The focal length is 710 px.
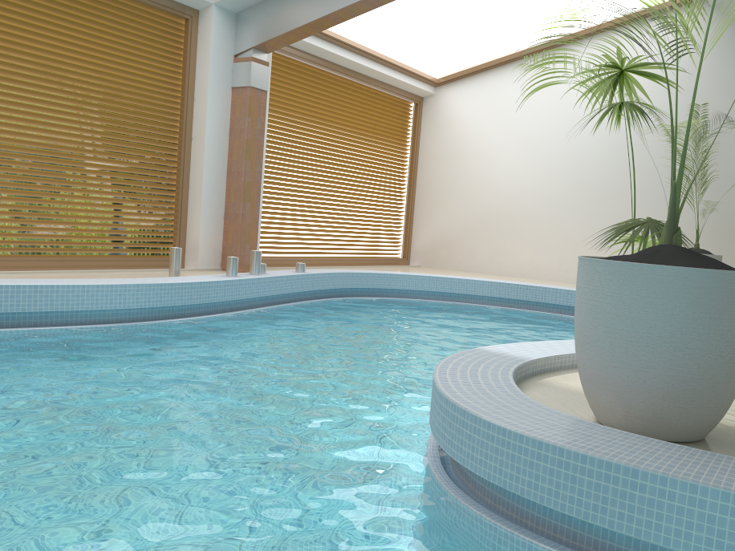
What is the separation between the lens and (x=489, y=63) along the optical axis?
11864 millimetres

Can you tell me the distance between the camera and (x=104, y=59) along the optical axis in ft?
24.8

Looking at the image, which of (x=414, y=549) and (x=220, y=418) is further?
(x=220, y=418)

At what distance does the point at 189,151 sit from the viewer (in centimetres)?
834

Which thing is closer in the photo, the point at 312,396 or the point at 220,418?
the point at 220,418

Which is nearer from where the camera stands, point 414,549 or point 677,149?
point 414,549

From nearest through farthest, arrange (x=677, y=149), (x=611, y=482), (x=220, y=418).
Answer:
(x=611, y=482) → (x=220, y=418) → (x=677, y=149)

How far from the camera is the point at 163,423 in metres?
3.20

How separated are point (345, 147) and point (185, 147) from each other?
3555 mm

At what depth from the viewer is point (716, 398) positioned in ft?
8.24

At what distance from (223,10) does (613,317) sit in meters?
7.02

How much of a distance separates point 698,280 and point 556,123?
948 centimetres

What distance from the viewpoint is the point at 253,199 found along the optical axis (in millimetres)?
8561

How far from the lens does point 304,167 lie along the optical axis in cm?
1049

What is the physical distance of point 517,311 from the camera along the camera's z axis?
9.00 m

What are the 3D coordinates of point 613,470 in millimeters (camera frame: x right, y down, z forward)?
(716, 568, 2076)

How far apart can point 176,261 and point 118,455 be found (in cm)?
447

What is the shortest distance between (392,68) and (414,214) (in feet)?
8.86

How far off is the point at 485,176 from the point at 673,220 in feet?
31.2

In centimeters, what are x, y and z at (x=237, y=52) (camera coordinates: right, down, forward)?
(-153, -264, 842)

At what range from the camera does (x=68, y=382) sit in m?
3.77

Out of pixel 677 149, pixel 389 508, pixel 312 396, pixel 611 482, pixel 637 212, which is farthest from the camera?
pixel 637 212

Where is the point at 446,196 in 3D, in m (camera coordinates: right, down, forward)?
(1.38, -1.39, 12.49)
